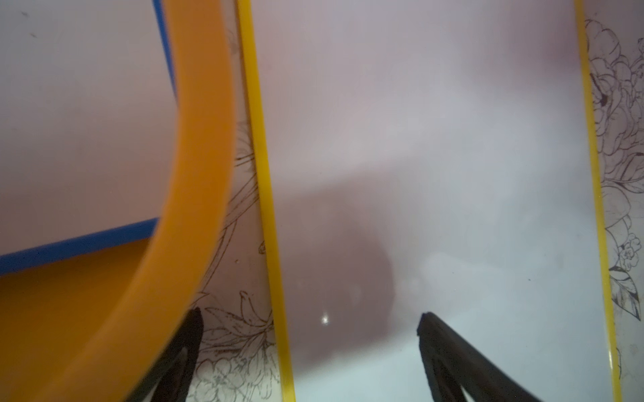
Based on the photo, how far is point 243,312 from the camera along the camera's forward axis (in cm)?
10.2

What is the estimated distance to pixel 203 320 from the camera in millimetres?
97

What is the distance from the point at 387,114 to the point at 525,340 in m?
0.15

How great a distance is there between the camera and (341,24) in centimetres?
10.8

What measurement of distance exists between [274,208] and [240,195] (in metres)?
0.02

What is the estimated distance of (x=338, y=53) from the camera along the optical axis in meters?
0.11

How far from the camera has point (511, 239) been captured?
12.8cm

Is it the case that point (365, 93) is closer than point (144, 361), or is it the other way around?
point (144, 361)

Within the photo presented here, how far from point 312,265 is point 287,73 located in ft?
0.28

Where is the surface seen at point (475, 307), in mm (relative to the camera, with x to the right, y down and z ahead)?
(92, 58, 126)

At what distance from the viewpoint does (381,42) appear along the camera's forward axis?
0.365ft

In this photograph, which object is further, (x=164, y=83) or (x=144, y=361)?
(x=164, y=83)

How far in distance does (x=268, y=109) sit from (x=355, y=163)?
0.154 ft

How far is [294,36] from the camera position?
0.341ft

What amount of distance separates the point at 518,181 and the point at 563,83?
6.6cm

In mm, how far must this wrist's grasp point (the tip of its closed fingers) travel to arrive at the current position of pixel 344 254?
33

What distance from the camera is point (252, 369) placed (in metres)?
0.10

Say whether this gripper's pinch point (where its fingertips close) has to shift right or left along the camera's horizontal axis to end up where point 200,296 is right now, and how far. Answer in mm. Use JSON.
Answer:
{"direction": "left", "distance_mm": 48}

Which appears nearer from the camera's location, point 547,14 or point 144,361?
point 144,361

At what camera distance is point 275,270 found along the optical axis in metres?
0.10

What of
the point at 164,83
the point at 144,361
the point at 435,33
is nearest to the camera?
the point at 144,361

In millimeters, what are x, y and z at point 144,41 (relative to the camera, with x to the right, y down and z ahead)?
(-67, -59, 91)

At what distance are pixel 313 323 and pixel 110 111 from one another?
0.12 m

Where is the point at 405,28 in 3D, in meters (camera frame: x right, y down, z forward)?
(0.048, -0.080, 0.114)

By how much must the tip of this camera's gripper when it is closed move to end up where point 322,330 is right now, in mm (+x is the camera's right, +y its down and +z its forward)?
(5, 10, 14)

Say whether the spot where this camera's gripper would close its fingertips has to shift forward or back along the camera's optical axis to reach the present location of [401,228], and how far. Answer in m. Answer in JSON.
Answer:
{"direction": "forward", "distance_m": 0.021}

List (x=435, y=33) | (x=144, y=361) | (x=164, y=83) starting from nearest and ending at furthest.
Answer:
(x=144, y=361) → (x=164, y=83) → (x=435, y=33)
